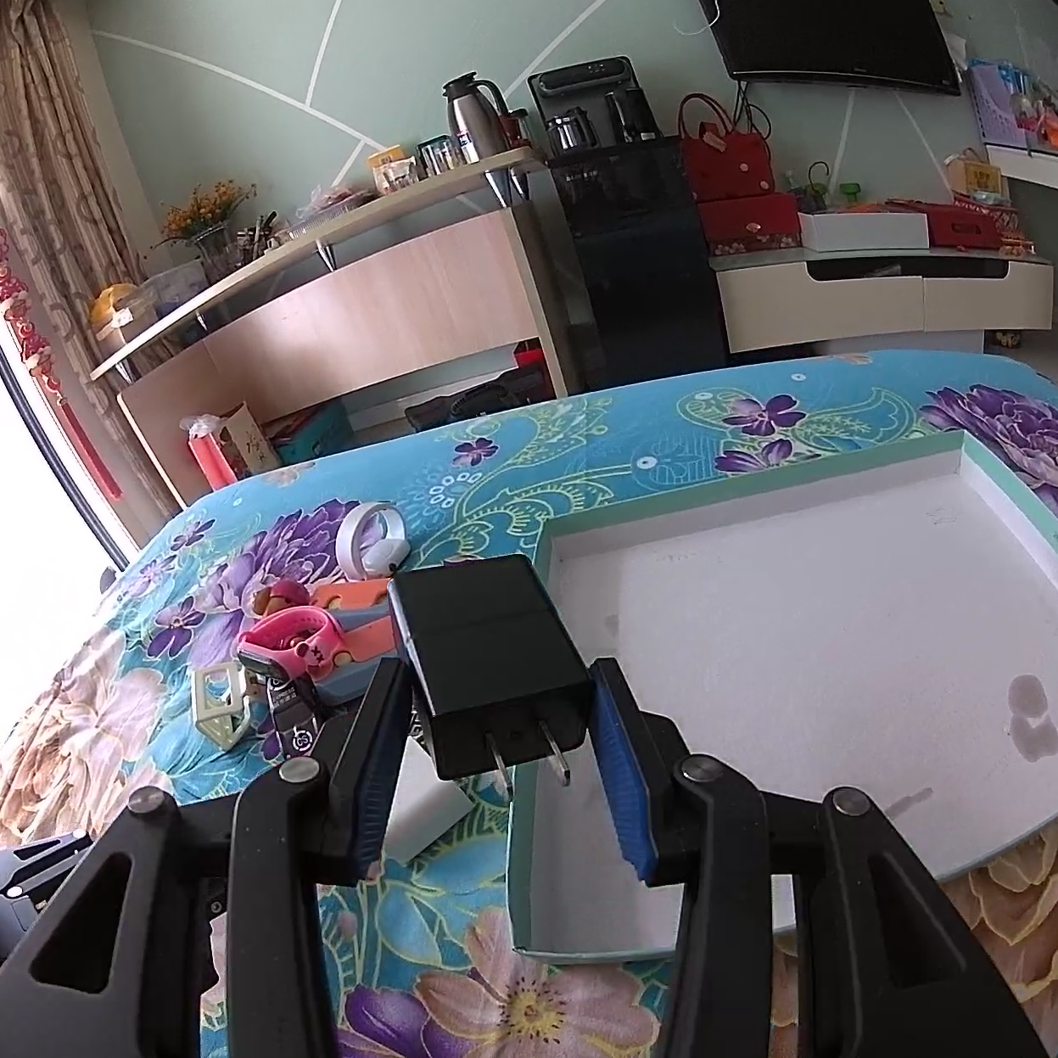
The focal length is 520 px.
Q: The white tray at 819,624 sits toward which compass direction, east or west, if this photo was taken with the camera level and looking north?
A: East
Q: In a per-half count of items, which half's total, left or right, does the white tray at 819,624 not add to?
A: Left
